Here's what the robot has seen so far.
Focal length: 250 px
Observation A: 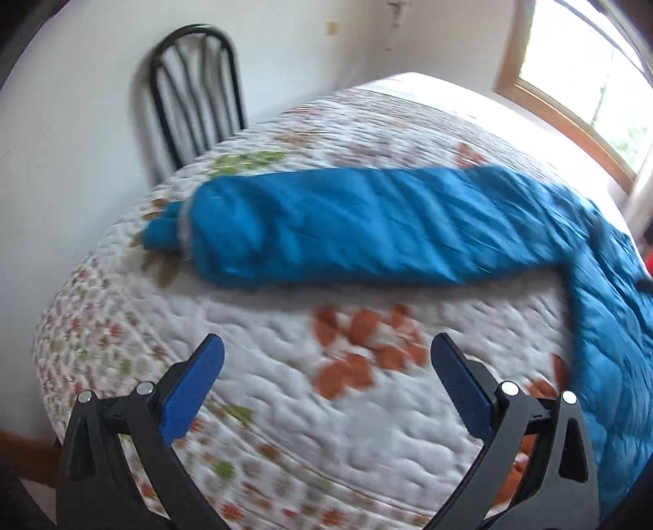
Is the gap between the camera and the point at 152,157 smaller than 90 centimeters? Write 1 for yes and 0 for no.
1

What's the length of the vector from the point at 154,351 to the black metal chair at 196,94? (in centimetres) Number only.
77

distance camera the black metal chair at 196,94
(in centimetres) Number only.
55

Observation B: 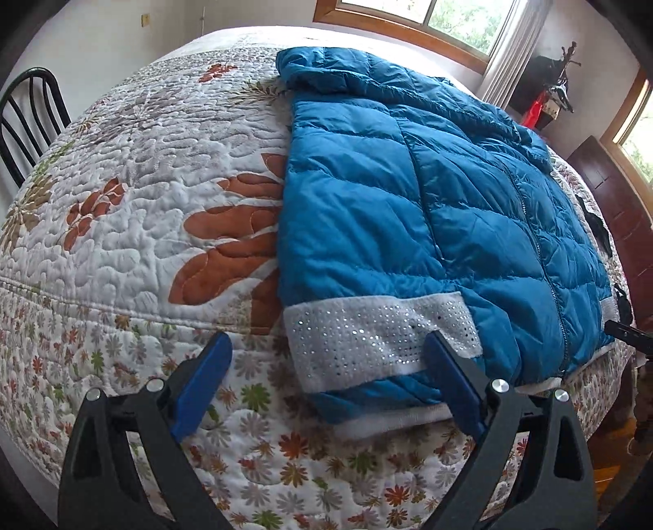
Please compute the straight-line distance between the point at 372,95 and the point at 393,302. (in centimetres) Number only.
24

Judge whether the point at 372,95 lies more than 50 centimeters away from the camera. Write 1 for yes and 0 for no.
0

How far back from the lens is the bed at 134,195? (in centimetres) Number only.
15

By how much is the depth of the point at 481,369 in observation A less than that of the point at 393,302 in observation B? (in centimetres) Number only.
4

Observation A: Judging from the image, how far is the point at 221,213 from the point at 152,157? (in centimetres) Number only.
65

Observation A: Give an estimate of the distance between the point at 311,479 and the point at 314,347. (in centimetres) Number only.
8

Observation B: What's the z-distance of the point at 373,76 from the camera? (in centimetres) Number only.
25

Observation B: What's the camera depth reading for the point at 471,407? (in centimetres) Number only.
6

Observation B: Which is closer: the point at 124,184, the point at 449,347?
point at 449,347

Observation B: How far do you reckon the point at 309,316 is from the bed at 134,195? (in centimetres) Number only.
17

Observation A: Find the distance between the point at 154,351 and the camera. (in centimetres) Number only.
14

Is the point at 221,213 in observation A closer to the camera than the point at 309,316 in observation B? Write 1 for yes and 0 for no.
0

